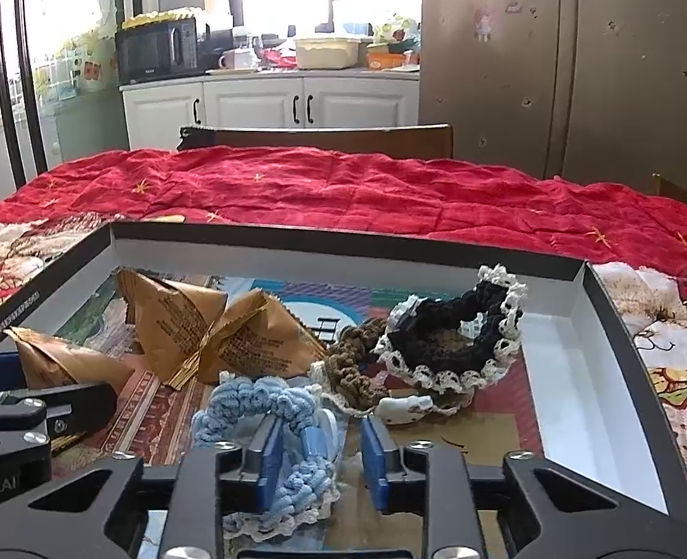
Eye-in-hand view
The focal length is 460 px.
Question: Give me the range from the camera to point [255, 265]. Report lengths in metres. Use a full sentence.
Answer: The z-distance from the camera to point [255, 265] is 0.285 metres.

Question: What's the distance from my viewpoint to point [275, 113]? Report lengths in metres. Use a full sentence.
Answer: Point [275, 113] appears at a camera distance of 1.751 metres.

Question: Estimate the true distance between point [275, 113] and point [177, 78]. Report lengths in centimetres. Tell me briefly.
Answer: Straight-line distance, point [275, 113] to point [177, 78]: 48.0 centimetres.

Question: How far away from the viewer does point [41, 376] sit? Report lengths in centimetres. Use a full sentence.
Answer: Point [41, 376] appears at a camera distance of 15.8 centimetres.

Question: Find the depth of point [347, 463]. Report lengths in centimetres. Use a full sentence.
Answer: The camera is separated from point [347, 463] by 16.6 centimetres.

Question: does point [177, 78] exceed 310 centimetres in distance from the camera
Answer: Nope

